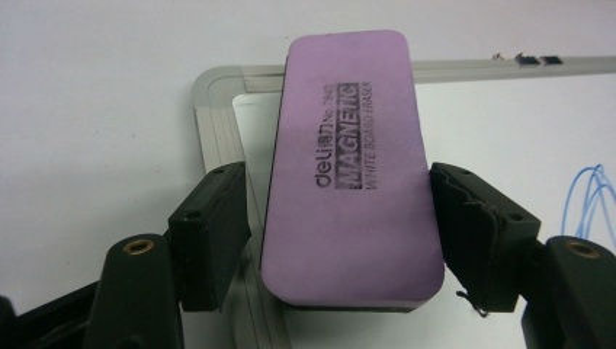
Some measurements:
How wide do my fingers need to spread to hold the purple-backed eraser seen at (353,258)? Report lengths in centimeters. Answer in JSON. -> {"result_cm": 4.5}
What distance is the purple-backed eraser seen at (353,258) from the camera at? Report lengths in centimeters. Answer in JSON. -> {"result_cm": 7.9}
